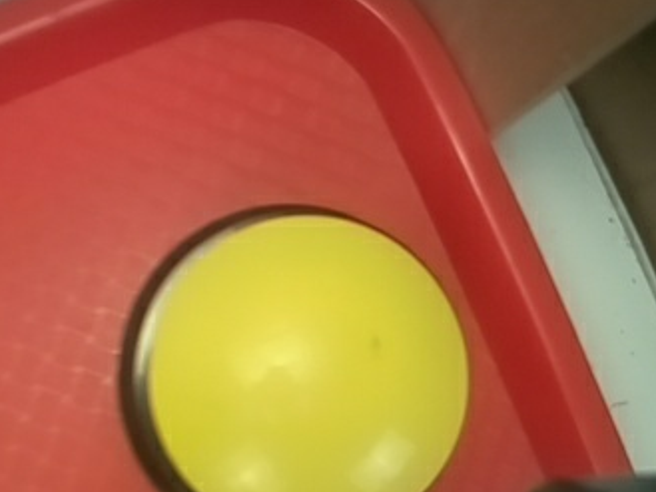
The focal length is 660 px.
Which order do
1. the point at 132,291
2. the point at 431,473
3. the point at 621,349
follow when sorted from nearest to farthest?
the point at 431,473 → the point at 132,291 → the point at 621,349

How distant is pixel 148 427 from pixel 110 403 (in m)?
0.030

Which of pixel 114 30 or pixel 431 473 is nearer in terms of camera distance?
pixel 431 473

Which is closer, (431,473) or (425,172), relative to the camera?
(431,473)

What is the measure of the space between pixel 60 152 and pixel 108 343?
51 millimetres

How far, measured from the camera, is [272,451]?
5.06 inches

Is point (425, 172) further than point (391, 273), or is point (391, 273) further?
point (425, 172)

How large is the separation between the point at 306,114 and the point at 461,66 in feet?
0.136

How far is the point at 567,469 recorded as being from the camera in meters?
0.172

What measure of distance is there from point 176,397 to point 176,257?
3.5 cm

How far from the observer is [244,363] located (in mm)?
130

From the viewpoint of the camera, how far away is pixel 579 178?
7.99 inches

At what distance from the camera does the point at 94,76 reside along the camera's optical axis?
0.570 feet

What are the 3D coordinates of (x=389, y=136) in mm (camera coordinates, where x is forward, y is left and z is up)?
(188, -17, 30)

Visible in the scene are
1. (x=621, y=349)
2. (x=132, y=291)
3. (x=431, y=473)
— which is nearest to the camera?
(x=431, y=473)

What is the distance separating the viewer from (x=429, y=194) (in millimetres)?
184

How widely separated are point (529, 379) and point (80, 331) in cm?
11.7

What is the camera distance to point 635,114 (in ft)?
0.625

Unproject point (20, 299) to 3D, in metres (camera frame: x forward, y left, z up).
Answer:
(0.158, 0.077, -0.013)

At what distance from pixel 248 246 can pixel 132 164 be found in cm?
5.2

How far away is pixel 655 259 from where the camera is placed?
20.2cm

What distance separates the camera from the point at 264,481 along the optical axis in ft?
0.421

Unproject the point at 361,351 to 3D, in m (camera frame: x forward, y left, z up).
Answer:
(0.134, -0.007, -0.021)
